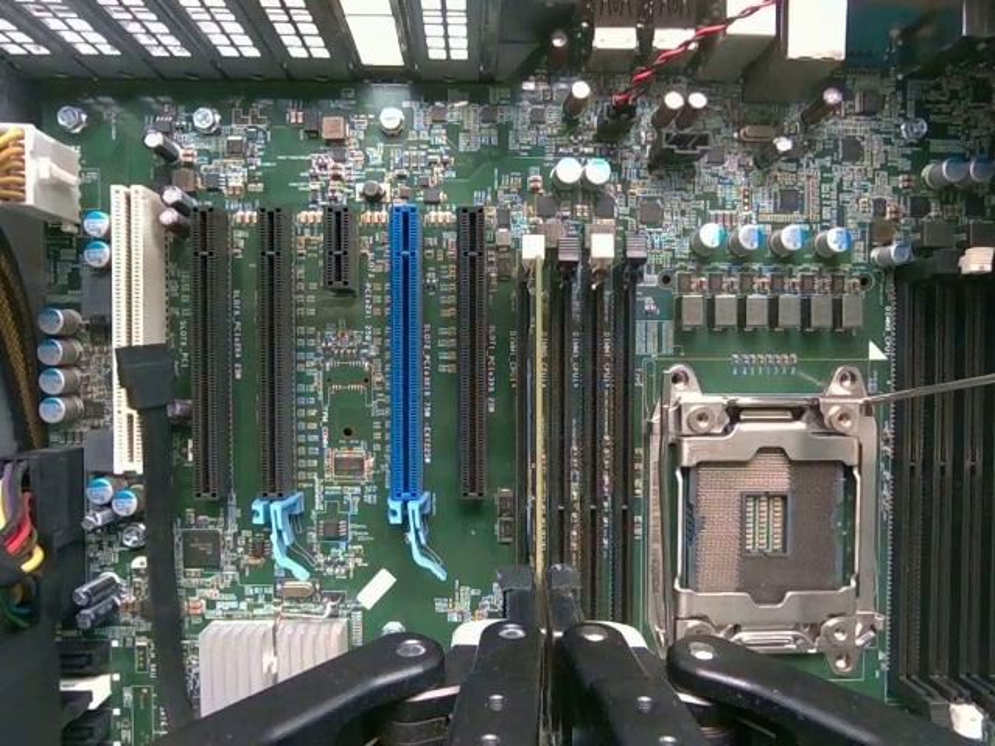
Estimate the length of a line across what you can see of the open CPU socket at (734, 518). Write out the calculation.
Real span ≈ 7.7 cm
Edge pixels: (647, 518), (876, 520)
Span in pixels = √((876 − 647)² + (520 − 518)²) = 229 px
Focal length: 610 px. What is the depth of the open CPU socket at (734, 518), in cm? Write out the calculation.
Distance = focal length × real span / span in pixels = 610 × 7.7 / 229 = 20.5 cm
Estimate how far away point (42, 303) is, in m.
0.19
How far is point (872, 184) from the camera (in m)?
0.20
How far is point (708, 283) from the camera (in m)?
0.20
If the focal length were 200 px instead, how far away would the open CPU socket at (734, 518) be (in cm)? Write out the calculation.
Distance = focal length × real span / span in pixels = 200 × 7.7 / 229 = 6.7 cm
